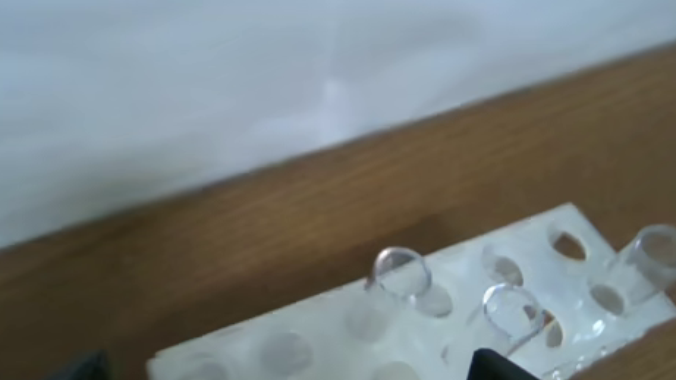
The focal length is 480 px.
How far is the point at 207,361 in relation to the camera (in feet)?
0.51

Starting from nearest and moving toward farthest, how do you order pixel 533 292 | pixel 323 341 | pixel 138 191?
pixel 323 341
pixel 533 292
pixel 138 191

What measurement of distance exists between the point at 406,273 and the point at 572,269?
0.07 meters

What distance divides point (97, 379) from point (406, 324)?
109 millimetres

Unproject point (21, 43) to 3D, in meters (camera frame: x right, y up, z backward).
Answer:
(-0.142, 0.066, -0.200)

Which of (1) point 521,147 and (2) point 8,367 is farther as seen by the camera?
(1) point 521,147

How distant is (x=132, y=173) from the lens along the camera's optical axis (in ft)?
0.92

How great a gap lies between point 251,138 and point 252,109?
0.075 ft

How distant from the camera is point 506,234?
0.628 feet

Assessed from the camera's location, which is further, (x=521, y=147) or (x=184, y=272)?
(x=521, y=147)

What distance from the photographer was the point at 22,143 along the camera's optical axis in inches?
9.25

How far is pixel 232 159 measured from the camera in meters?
0.31

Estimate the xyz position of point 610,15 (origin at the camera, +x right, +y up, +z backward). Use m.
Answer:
(0.204, 0.131, -0.385)

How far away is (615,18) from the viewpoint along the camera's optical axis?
0.39 metres

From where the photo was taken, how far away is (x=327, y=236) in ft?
0.97

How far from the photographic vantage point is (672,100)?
394 millimetres

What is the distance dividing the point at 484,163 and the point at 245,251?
17.6 cm
